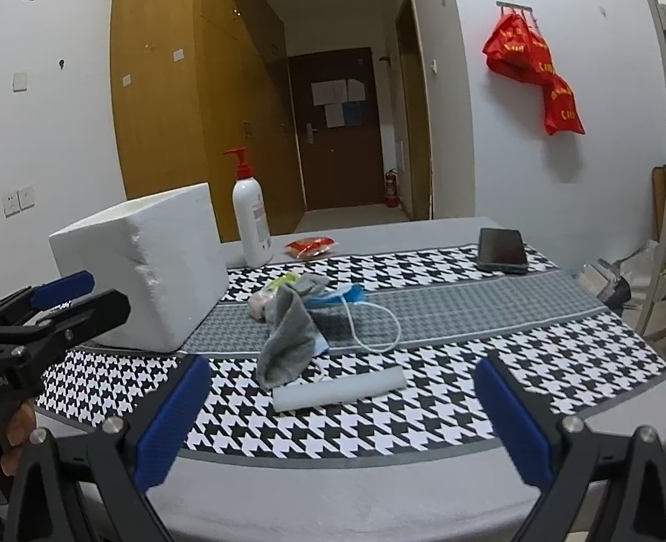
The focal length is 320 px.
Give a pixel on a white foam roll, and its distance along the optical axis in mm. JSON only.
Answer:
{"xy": [339, 387], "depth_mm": 241}

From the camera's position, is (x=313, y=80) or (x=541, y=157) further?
(x=313, y=80)

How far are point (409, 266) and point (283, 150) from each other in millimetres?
3000

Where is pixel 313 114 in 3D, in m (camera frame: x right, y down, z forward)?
(-0.255, -1.952, 3.606)

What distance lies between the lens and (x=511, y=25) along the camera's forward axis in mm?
908

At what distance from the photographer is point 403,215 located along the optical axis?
3.430 meters

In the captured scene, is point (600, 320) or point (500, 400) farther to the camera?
point (600, 320)

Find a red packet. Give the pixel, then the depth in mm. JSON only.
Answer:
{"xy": [309, 247], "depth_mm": 520}

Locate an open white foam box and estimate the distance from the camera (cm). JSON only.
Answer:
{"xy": [144, 270], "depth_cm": 28.0}

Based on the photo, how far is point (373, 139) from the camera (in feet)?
12.151

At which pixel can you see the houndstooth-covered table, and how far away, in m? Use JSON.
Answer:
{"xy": [444, 409], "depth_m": 0.215}

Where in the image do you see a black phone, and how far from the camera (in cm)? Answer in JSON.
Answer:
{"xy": [501, 249], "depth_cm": 44.1}

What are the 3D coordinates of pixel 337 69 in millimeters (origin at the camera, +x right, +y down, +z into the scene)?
(42, -2490, 3345)

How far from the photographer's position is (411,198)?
295.4cm

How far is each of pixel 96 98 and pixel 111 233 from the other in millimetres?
1656

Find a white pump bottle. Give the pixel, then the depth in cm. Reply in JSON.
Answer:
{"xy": [251, 217], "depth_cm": 49.3}

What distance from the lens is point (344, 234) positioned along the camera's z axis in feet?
2.037

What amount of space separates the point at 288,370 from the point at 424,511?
168mm

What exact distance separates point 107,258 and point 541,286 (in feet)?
1.696

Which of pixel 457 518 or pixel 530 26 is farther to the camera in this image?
pixel 530 26

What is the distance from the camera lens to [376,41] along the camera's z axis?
123.54 inches

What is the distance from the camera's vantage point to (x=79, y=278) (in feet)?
0.621

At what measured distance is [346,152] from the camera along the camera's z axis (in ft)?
12.431
